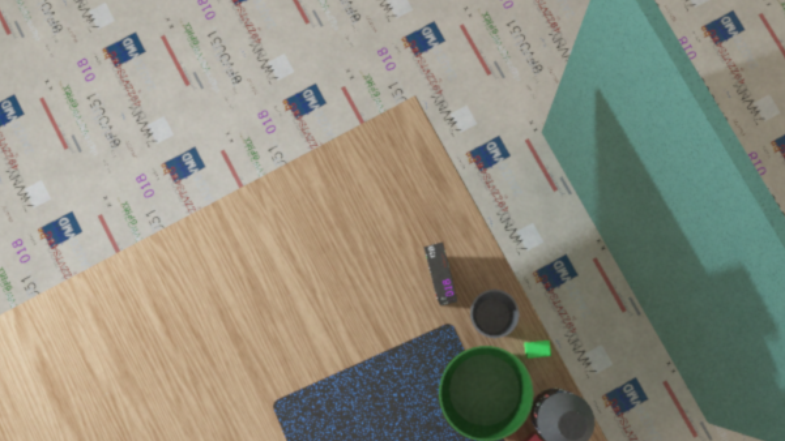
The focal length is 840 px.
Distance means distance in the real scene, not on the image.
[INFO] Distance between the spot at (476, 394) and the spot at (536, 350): 9.6 centimetres
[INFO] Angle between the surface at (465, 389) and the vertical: 90 degrees
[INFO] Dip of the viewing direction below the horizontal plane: 80 degrees
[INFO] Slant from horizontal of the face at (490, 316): 0 degrees
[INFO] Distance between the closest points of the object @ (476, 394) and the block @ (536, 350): 1.6 centimetres
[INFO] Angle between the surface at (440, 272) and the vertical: 90 degrees
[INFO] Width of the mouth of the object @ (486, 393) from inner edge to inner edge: 10.8 centimetres
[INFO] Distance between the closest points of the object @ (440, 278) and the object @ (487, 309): 2.0 centimetres
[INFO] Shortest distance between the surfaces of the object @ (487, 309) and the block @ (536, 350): 2.8 centimetres
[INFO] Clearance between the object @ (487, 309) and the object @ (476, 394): 0.9 centimetres
